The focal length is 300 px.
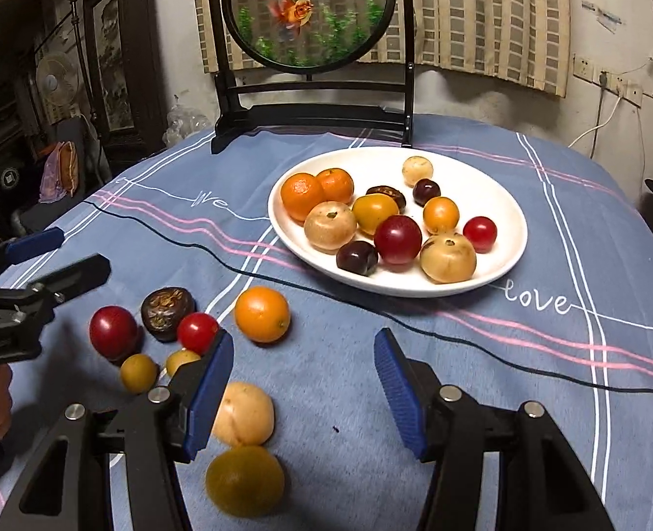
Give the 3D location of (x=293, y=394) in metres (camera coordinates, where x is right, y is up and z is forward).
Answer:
(-0.019, -0.080, 0.174)

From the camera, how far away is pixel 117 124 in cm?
132.0

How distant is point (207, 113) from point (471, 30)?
1266 mm

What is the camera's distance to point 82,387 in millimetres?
162

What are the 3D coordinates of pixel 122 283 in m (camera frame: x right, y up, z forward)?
(-0.199, -0.019, 0.248)

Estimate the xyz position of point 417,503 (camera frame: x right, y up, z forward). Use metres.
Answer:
(0.050, -0.124, 0.116)

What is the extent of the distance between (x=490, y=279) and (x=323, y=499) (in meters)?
0.175

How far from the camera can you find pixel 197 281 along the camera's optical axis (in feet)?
0.808

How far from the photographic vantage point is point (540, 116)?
0.771 metres

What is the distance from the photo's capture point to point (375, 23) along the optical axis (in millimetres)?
350

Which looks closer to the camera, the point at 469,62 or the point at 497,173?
the point at 497,173

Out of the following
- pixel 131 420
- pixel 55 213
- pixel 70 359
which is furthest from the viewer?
pixel 55 213

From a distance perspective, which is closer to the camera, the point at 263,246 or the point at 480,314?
the point at 480,314

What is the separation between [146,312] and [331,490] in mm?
178

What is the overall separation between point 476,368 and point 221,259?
0.754 feet

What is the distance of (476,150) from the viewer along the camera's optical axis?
42.2cm

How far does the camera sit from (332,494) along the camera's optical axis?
125 millimetres

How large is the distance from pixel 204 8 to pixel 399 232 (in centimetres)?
139.2

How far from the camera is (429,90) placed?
90.7cm

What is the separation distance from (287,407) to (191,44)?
1.612 m

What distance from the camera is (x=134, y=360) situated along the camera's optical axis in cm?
16.6

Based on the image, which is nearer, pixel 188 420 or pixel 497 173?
pixel 188 420

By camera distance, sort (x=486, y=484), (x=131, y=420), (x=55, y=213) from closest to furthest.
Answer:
(x=131, y=420)
(x=486, y=484)
(x=55, y=213)
